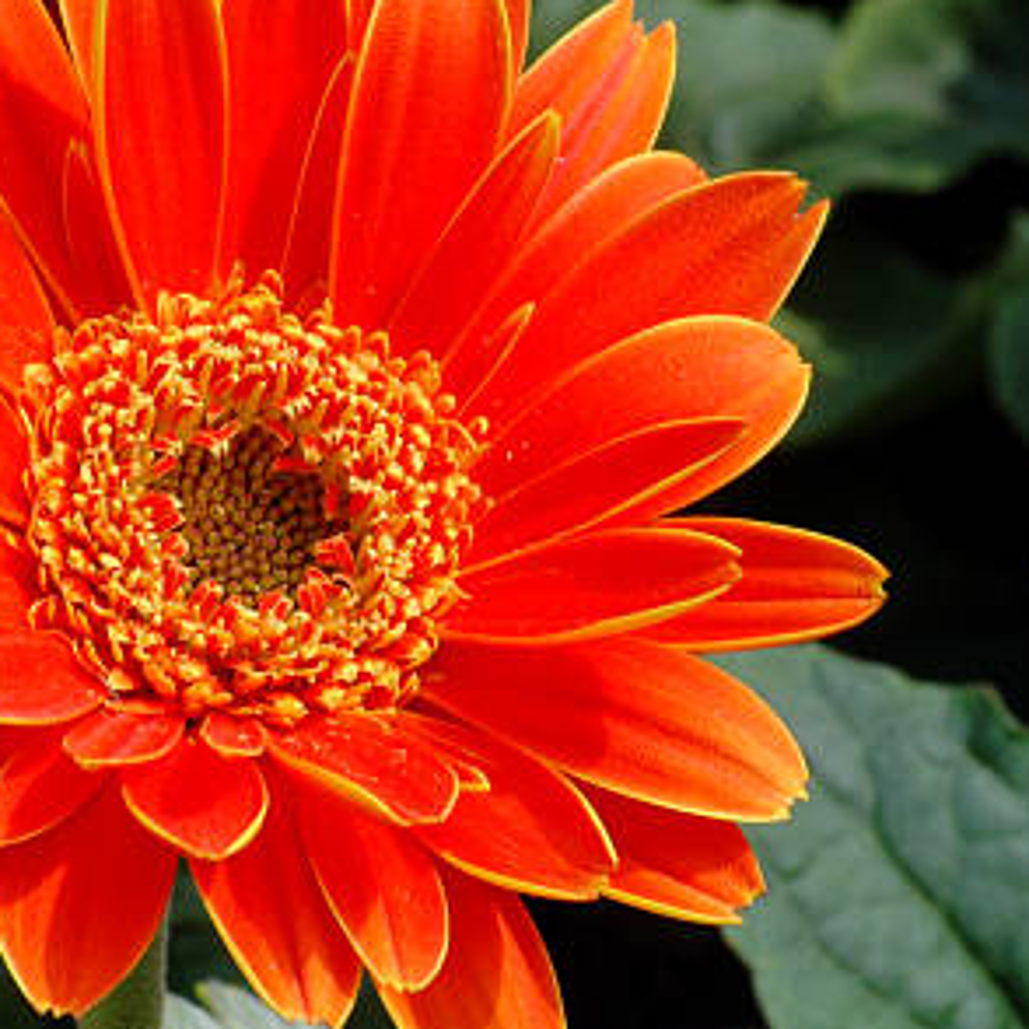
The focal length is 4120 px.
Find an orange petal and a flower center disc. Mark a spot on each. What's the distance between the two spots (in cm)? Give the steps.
Orange petal: at (278, 54), depth ≈ 31.9 cm
Flower center disc: at (246, 505), depth ≈ 34.5 cm
Offset in the image plane ≈ 3.5 cm
Depth offset = 34.5 - 31.9 = 2.6 cm
Distance = √(offset in the image plane² + depth offset²) = √(3.5² + 2.6²) = 4.4 cm
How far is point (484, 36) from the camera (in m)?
0.31
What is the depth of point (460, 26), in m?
0.31
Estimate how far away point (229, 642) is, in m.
0.32
